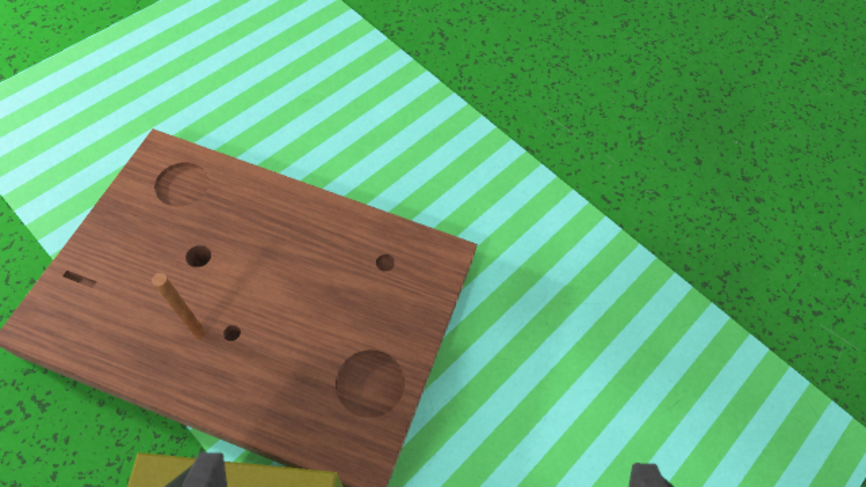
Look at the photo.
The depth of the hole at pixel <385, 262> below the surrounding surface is 0.6 cm.
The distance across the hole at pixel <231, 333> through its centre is 0.9 cm.
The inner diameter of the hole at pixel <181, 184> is 3.1 cm.
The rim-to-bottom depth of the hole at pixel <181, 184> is 0.4 cm.
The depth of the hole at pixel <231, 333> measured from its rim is 1.1 cm.
